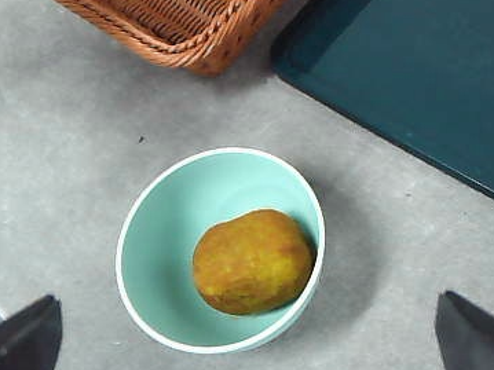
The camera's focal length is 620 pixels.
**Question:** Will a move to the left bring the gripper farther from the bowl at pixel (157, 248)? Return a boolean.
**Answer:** false

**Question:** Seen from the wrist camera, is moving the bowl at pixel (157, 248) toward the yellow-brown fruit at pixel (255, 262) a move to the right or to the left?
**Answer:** right

